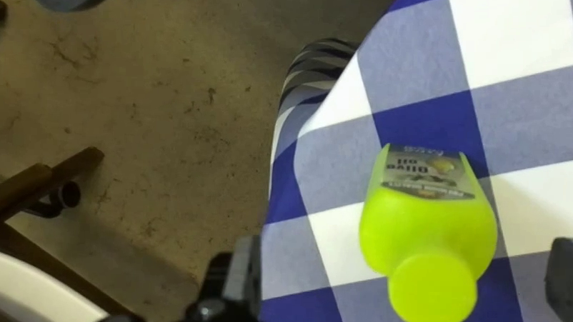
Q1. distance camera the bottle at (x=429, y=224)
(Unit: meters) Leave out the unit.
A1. 0.138

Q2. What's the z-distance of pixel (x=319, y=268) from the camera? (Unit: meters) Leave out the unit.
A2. 0.263

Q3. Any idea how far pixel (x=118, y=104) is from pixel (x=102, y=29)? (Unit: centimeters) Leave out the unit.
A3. 15.3

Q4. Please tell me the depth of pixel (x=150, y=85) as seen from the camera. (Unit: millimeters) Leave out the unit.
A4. 1107

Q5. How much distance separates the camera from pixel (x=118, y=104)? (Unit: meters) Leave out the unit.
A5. 1.136

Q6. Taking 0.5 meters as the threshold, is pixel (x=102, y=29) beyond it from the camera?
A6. Yes

